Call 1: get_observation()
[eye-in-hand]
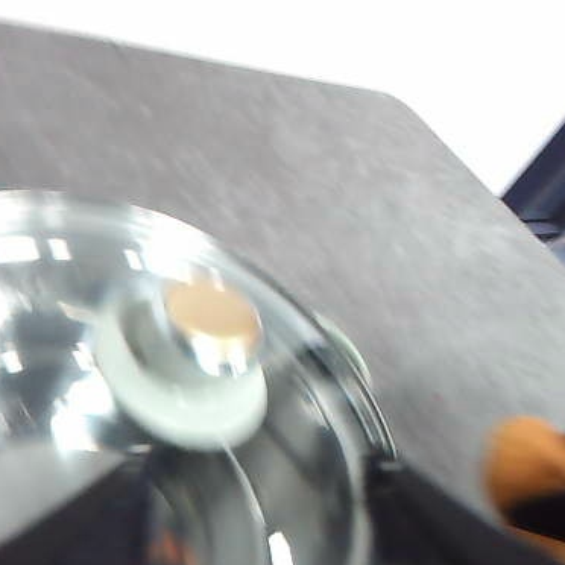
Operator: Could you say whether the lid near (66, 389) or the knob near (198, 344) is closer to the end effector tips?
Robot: It would be the knob.
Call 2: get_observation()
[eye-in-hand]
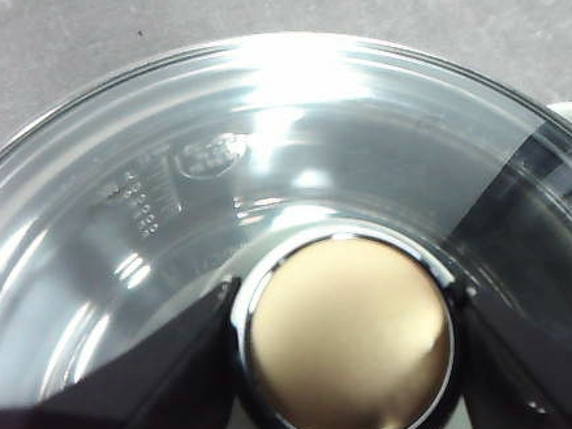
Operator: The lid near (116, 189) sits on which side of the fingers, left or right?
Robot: The lid near (116, 189)? left.
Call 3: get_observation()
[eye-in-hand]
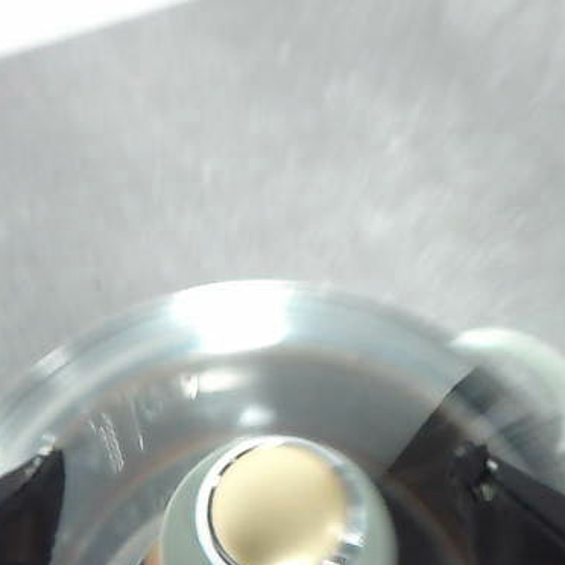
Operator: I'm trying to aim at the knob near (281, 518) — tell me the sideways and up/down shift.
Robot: Move the gripper 0.6cm right and 4.3cm down.
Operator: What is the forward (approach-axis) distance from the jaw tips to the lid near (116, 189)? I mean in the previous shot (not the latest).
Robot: The lid near (116, 189): 7.7cm.
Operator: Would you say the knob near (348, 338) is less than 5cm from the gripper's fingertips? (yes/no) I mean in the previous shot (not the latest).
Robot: yes
